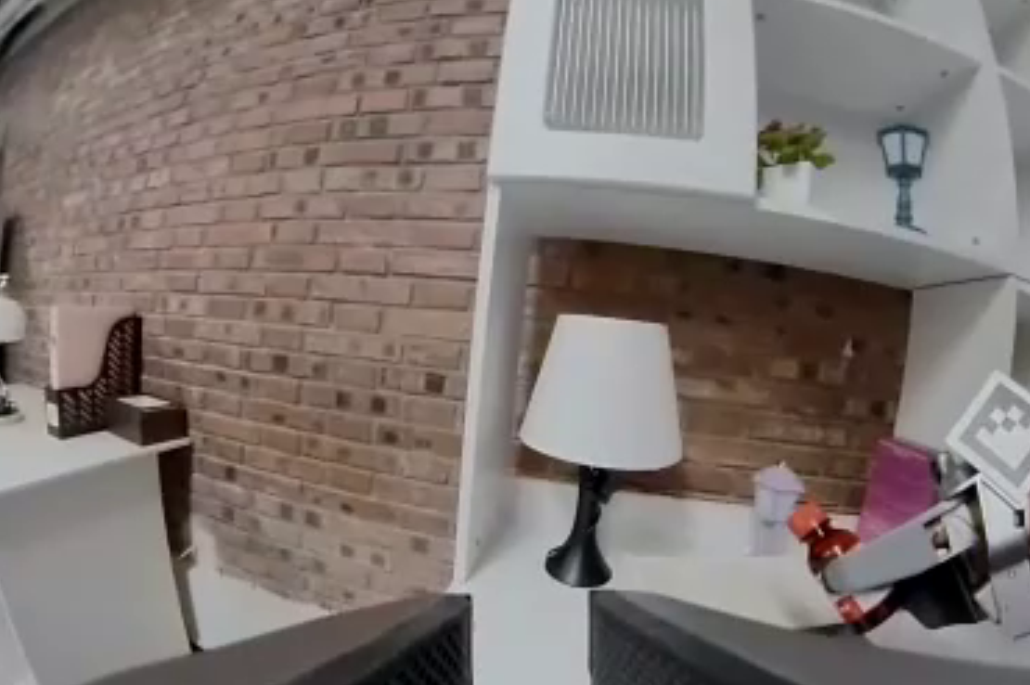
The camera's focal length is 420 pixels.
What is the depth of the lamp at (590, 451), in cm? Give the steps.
Actual size ≈ 16.7 cm
Opposite edges: (541, 451), (680, 451)
Size in pixels = 680 − 541 = 139 px
Distance from the camera = focal length × actual size ÷ size in pixels = 420 × 16.7 ÷ 139 = 50.5 cm
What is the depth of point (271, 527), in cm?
91.8
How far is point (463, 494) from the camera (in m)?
0.501
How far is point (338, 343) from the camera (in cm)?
84.2
